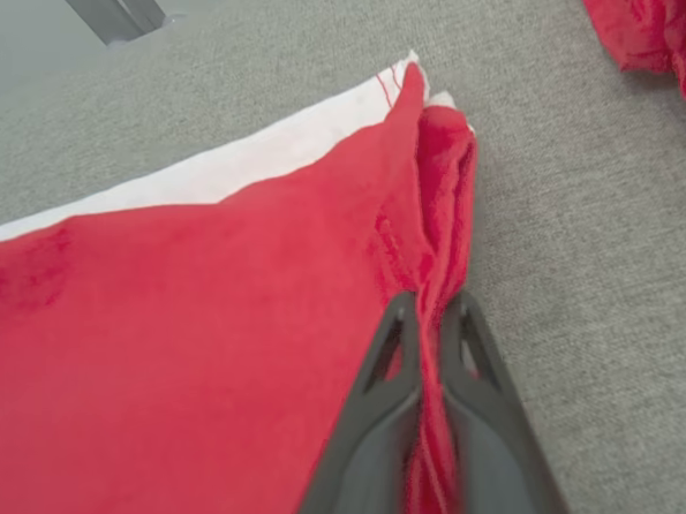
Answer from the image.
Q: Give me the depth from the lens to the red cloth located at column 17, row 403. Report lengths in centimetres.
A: The red cloth located at column 17, row 403 sits about 15.5 cm away.
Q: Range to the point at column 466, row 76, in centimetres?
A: The camera is 18.8 cm from the point at column 466, row 76.
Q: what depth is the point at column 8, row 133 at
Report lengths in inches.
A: 11.8 in or so.
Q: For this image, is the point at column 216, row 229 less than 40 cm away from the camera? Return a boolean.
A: true
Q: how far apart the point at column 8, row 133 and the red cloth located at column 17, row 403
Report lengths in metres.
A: Somewhere around 0.194 m.
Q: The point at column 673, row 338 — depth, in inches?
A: Roughly 4.7 in.
